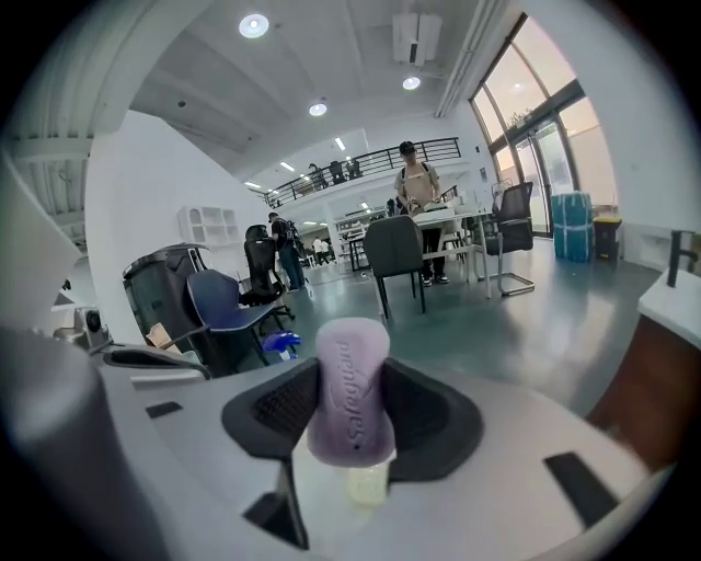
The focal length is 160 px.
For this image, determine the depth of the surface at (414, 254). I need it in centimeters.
108.4
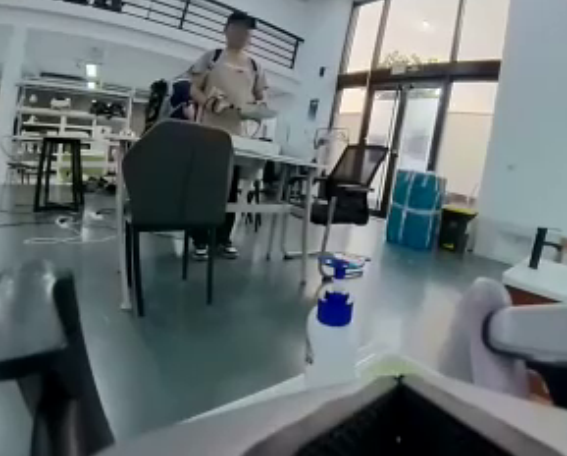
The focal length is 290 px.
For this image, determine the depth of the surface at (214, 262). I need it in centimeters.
199.7
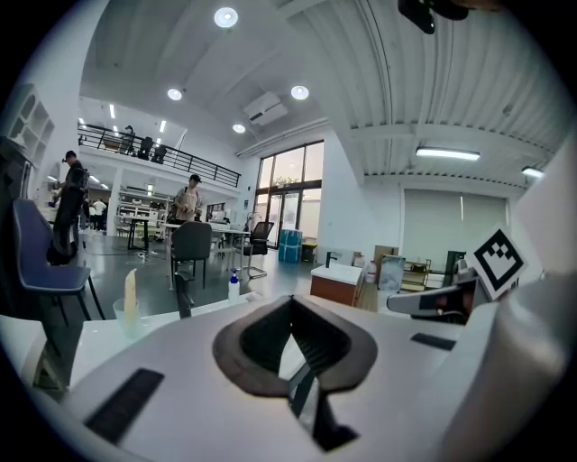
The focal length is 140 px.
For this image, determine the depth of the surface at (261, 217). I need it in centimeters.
537.2
